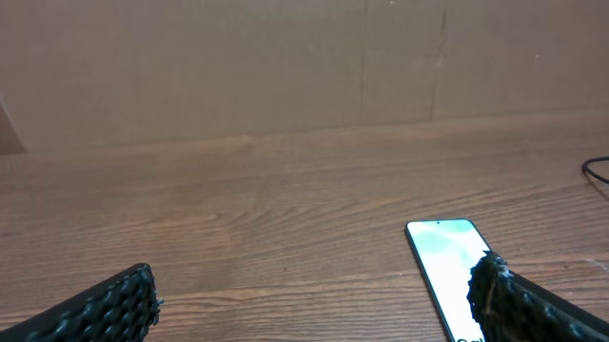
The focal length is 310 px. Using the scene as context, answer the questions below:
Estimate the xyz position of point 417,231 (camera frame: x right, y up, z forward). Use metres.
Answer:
(0.124, -0.066, 0.341)

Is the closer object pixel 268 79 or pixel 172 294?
pixel 172 294

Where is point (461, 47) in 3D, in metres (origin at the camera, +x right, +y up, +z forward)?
(0.289, 0.231, 0.570)

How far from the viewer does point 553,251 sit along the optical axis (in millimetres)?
315

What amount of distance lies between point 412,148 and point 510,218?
0.659 feet

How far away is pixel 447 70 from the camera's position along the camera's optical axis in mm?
588

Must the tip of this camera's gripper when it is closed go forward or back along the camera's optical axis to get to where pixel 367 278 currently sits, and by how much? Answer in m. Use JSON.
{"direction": "forward", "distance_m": 0.203}

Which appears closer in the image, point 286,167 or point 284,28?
point 286,167

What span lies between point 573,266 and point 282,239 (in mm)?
293

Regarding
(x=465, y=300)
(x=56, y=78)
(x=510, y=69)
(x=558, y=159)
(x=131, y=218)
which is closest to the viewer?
(x=465, y=300)

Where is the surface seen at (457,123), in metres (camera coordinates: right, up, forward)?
(0.299, 0.095, 0.607)

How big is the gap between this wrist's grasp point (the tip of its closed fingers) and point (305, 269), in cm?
22.8

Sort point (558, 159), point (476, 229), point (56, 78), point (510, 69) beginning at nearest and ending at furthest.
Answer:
point (476, 229) → point (558, 159) → point (56, 78) → point (510, 69)

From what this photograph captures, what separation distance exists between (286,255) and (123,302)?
0.262m

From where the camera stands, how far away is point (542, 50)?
1.912ft

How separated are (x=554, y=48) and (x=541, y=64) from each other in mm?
31

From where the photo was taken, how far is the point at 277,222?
38.0 cm

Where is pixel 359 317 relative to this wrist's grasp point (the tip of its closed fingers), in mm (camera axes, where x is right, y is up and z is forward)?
(47, -92, 169)

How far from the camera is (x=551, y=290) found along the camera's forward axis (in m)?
0.276

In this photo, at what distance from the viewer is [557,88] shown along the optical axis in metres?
0.620

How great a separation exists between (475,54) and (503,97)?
0.116 metres

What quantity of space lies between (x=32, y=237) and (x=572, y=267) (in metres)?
0.603

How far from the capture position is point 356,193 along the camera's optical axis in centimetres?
42.3

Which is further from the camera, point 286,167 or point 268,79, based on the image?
point 268,79

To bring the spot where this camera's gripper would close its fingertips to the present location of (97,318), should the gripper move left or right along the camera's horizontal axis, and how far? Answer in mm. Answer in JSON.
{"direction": "left", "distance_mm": 45}

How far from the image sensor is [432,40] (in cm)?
55.9

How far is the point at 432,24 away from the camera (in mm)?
547
